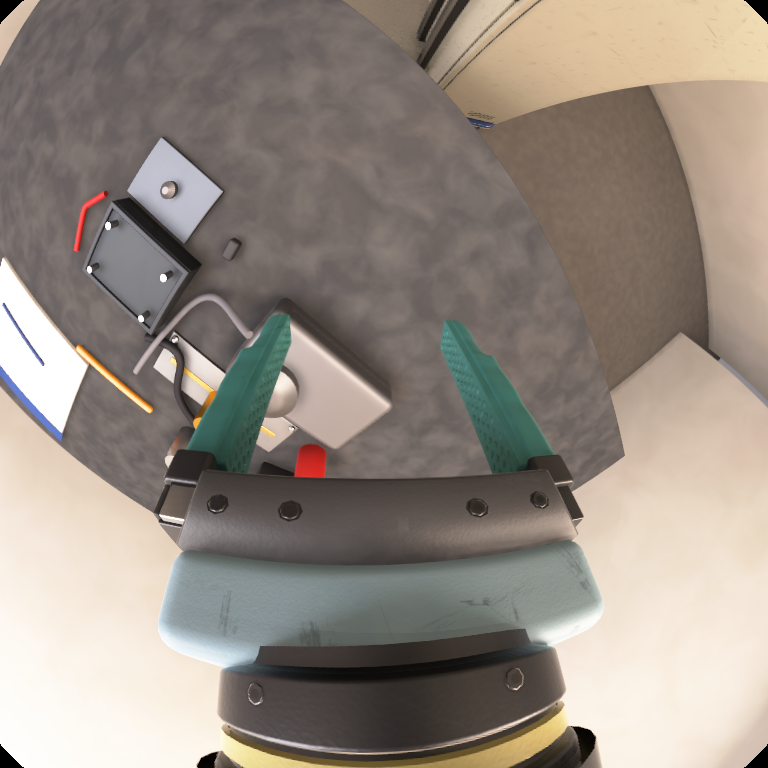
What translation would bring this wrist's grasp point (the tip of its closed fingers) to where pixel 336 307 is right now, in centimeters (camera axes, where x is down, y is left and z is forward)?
(-7.3, 5.4, 24.3)

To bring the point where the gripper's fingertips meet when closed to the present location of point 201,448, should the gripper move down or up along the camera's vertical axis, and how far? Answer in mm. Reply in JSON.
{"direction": "down", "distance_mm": 46}

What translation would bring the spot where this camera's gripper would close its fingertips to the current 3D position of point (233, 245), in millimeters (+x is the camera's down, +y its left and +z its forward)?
(-140, 174, 166)

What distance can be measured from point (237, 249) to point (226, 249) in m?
0.014

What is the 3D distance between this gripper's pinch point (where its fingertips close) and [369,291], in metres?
0.251

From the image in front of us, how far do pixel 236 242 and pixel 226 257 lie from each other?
0.023 metres

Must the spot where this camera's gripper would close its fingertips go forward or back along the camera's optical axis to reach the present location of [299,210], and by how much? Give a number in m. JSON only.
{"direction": "forward", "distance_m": 0.165}

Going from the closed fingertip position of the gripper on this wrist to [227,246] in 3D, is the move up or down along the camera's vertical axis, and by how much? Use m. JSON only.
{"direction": "up", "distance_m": 0.140}

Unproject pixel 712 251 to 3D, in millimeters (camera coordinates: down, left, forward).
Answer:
(-781, -1935, 1021)

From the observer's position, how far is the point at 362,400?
1.391 feet

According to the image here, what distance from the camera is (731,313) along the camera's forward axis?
1.104 m

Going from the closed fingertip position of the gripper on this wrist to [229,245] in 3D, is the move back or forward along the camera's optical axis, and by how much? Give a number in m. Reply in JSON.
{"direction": "forward", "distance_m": 0.165}

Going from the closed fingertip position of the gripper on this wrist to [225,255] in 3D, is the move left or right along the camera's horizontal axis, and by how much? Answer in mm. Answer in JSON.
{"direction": "left", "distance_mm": 187}

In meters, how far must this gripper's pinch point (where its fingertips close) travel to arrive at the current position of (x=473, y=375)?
0.067

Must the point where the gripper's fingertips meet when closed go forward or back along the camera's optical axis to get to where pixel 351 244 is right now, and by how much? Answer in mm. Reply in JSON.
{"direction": "forward", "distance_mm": 196}

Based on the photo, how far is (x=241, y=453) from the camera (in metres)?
0.087

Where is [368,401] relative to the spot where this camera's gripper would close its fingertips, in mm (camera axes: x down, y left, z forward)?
(52, 12, 260)

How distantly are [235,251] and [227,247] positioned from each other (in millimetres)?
12

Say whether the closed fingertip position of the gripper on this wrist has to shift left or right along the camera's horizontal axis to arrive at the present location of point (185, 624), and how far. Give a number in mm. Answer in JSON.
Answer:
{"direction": "left", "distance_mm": 22}

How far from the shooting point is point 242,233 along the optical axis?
33.8cm
